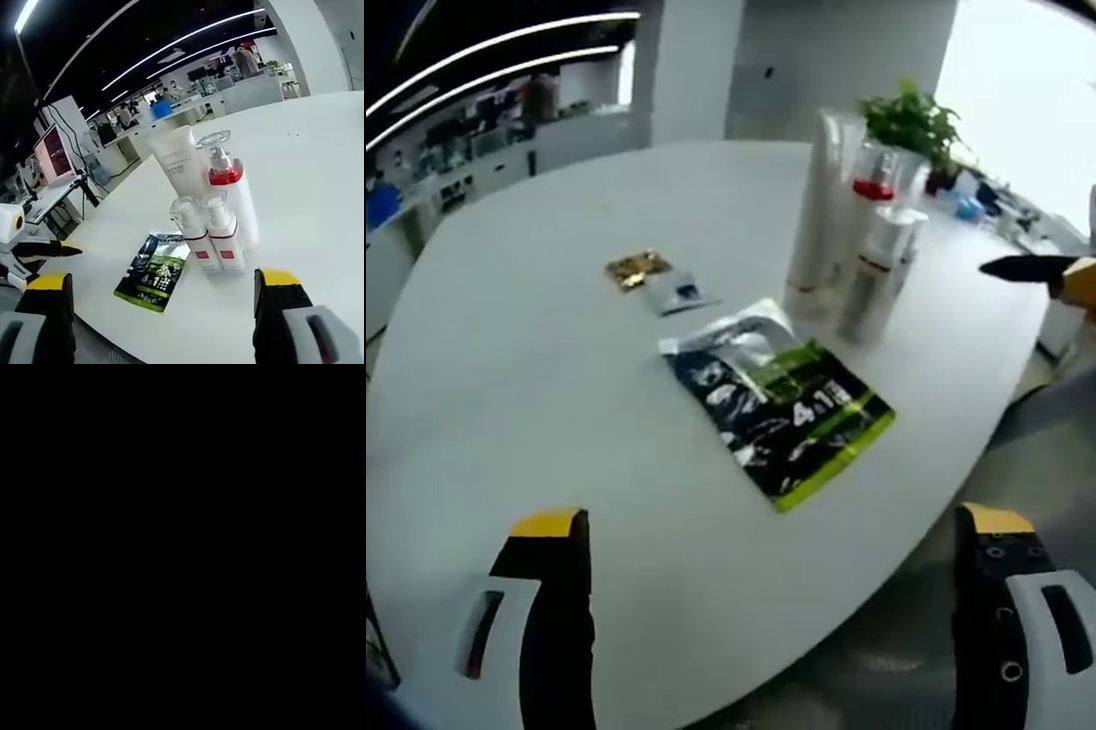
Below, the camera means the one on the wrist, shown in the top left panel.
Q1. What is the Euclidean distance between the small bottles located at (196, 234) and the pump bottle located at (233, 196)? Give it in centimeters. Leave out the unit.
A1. 5.8

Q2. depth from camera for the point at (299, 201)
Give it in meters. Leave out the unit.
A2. 0.272

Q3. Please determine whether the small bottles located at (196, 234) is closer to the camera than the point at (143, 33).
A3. Yes.

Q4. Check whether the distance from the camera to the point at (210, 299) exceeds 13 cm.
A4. Yes.

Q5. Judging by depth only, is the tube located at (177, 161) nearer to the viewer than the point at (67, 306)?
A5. No.

